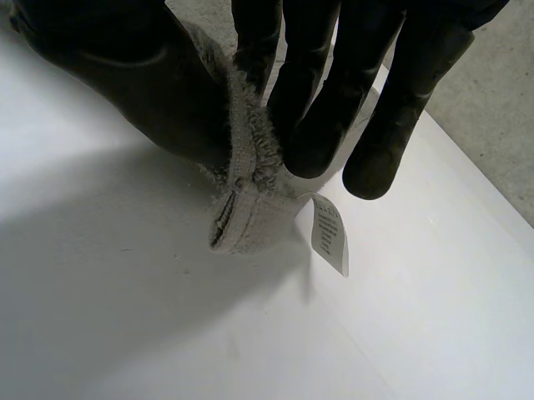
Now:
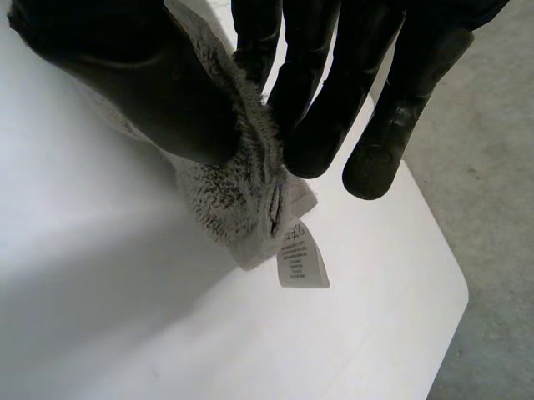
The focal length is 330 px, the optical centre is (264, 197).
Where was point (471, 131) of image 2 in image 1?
[531, 77]
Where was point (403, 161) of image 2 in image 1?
[447, 136]
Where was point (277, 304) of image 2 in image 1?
[433, 375]
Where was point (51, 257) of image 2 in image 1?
out of view
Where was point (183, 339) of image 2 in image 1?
out of view
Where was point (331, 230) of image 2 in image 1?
[434, 227]
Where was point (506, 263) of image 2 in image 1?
out of view
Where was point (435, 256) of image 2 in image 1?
[529, 241]
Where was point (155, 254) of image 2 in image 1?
[201, 341]
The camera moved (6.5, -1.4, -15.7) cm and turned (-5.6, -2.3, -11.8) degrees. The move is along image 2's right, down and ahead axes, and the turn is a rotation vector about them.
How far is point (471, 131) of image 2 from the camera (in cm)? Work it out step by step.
Match in image 1: (531, 77)
Lens distortion: small
Without the rotation = (531, 77) rotated by (5.6, 2.3, 11.8) degrees = (587, 98)
Disparity in x = 587 - 471 = 116 px
Pixels from centre = 587 - 264 = 323 px
Depth = (focal length * move right - pixels from centre * move ahead) / disparity = (330 * 6.5 - 323 * (-15.7)) / 116 = (2145 - (-5071.1)) / 116 = 7216.1 / 116 = 62.2 cm
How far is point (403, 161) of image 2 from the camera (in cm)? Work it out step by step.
Match in image 1: (447, 136)
Lens distortion: small
Without the rotation = (447, 136) rotated by (5.6, 2.3, 11.8) degrees = (481, 142)
Disparity in x = 481 - 403 = 78 px
Pixels from centre = 481 - 264 = 217 px
Depth = (focal length * move right - pixels from centre * move ahead) / disparity = (330 * 6.5 - 217 * (-15.7)) / 78 = (2145 - (-3406.9)) / 78 = 5551.9 / 78 = 71.2 cm
